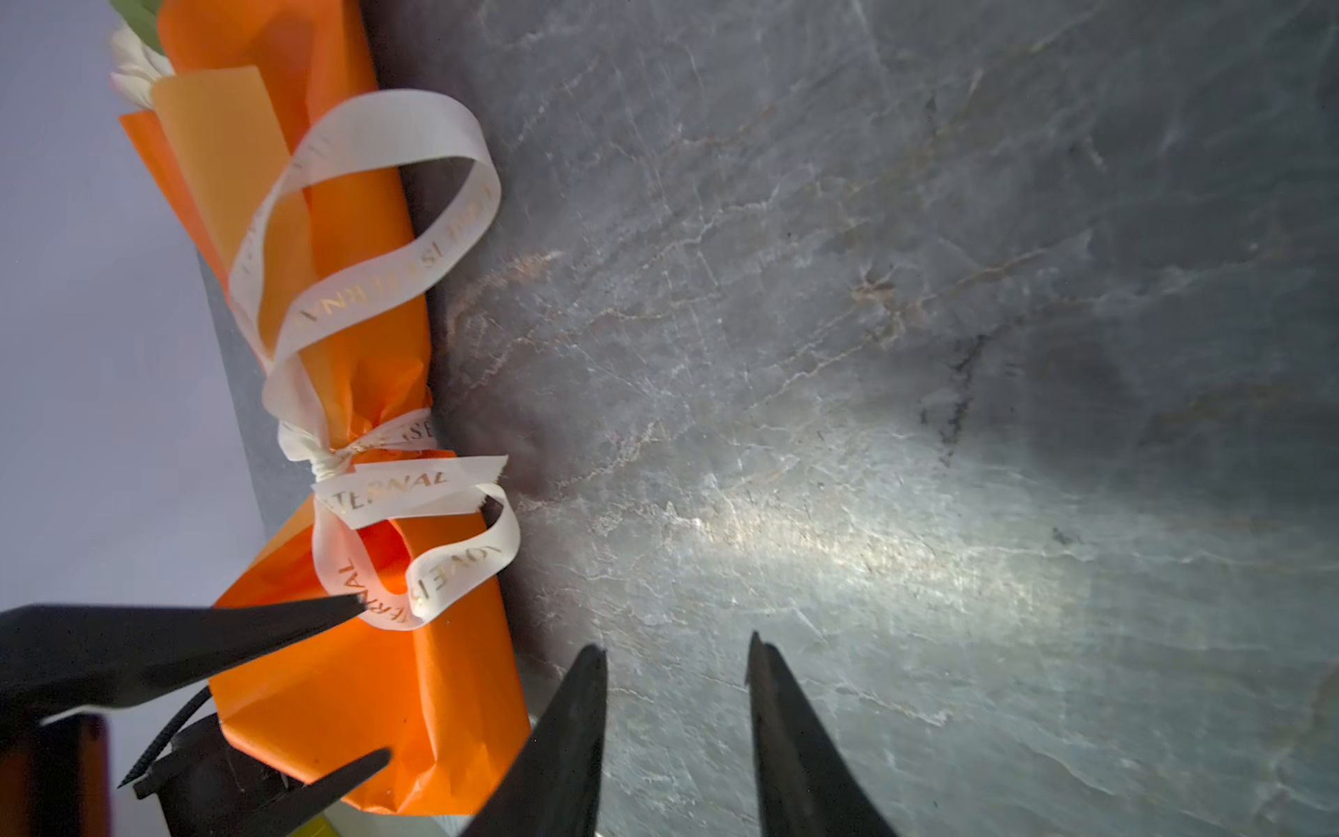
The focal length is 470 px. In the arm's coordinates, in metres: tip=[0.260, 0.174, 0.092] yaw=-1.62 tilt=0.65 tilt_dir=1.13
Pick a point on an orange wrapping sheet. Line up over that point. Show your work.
Orange wrapping sheet: at (420, 692)
Going straight down, the gripper lands at: (809, 513)
Offset right in the picture ~ -0.161 m
Offset up in the picture ~ -0.108 m
Picture right, in the arm's axes = (cos(yaw), sin(yaw)) = (cos(-1.62), sin(-1.62)) = (-0.049, -0.999)
Picture up, in the arm's axes = (-sin(yaw), cos(yaw)) = (0.999, -0.049)
Move = offset right * picture right + offset up * picture up = -0.161 * (-0.049, -0.999) + (-0.108) * (0.999, -0.049) = (-0.100, 0.166) m
Goal = tip + move = (0.260, 0.174) + (-0.100, 0.166) = (0.160, 0.340) m
Length of the move = sqrt((-0.100)**2 + 0.166**2) = 0.194 m
Lined up to begin with (within 0.02 m)? 0.194 >= 0.02, so no
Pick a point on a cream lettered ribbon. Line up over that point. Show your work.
Cream lettered ribbon: at (388, 129)
Going straight down, the gripper lands at: (809, 513)
Offset right in the picture ~ -0.179 m
Offset up in the picture ~ 0.130 m
Picture right, in the arm's axes = (cos(yaw), sin(yaw)) = (cos(-1.62), sin(-1.62)) = (-0.049, -0.999)
Picture up, in the arm's axes = (-sin(yaw), cos(yaw)) = (0.999, -0.049)
Move = offset right * picture right + offset up * picture up = -0.179 * (-0.049, -0.999) + 0.130 * (0.999, -0.049) = (0.139, 0.172) m
Goal = tip + move = (0.260, 0.174) + (0.139, 0.172) = (0.399, 0.346) m
Length of the move = sqrt(0.139**2 + 0.172**2) = 0.221 m
Lined up to begin with (within 0.02 m)? 0.221 >= 0.02, so no
